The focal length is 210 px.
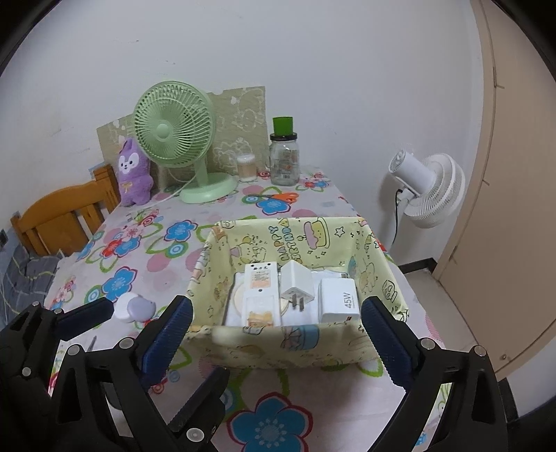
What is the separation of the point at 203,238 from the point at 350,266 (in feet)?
0.91

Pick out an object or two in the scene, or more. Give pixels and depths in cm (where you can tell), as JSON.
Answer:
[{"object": "cotton-swab tub", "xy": [247, 169], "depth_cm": 59.7}, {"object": "round white disc", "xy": [240, 296]}, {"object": "long white power strip", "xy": [261, 292], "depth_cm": 25.0}, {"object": "white plug adapter", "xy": [297, 283], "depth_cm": 25.1}, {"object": "green lid", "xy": [283, 126], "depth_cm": 48.3}, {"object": "yellow cartoon-print fabric basket", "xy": [306, 351], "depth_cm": 15.3}]

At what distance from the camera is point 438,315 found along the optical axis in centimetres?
91.9

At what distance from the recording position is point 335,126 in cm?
61.6

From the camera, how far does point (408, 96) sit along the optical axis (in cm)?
54.6

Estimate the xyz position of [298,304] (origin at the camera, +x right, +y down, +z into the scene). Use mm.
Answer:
(29, 86, 267)

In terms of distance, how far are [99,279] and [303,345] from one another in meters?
0.42

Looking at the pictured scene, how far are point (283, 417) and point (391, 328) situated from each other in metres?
0.17

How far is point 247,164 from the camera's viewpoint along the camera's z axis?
58.9cm

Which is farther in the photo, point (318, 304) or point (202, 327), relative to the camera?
point (318, 304)

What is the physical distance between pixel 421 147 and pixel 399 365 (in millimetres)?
925

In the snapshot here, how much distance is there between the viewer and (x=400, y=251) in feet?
3.53

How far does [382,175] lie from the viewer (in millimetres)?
740

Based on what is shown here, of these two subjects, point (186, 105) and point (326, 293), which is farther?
point (186, 105)

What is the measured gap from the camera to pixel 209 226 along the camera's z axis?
44.1cm

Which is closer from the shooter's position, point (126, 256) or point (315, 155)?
point (126, 256)

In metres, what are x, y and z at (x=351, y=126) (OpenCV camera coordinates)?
(0.254, -0.378, 0.618)

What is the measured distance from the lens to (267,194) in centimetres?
53.9
